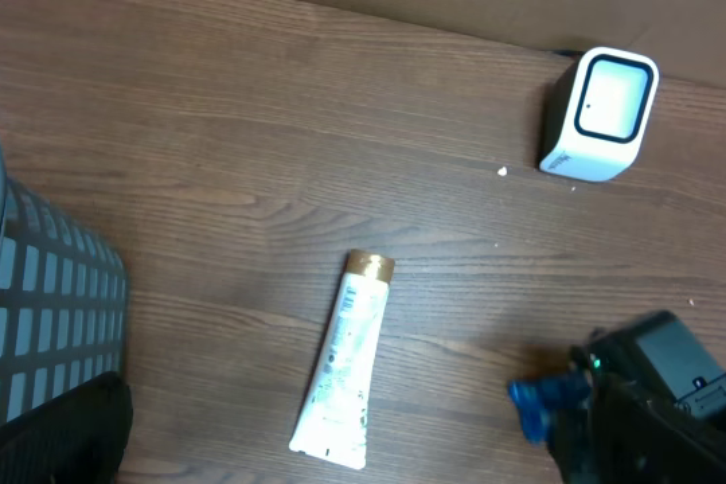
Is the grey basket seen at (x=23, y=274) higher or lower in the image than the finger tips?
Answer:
Higher.
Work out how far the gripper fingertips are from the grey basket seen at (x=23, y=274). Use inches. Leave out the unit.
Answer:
9.2
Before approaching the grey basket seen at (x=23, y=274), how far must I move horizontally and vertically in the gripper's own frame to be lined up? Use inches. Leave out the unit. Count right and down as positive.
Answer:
-7.2, 1.9
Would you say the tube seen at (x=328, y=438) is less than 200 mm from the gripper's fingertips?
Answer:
No.
